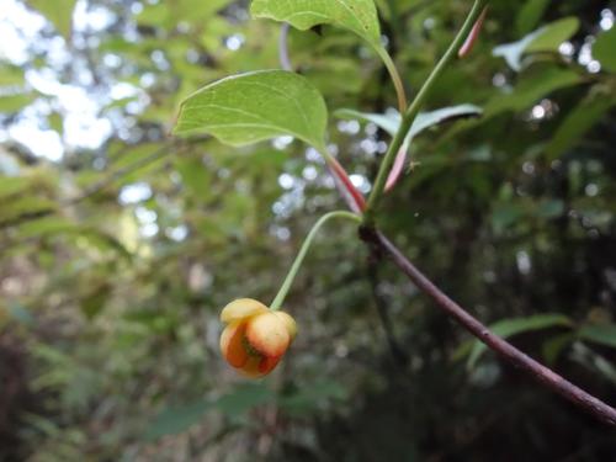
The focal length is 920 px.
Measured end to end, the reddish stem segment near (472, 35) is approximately 1.3 cm.
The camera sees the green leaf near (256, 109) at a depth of 19.8 cm.
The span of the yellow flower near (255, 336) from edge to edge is 1.6 cm.
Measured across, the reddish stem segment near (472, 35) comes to 0.2 cm.
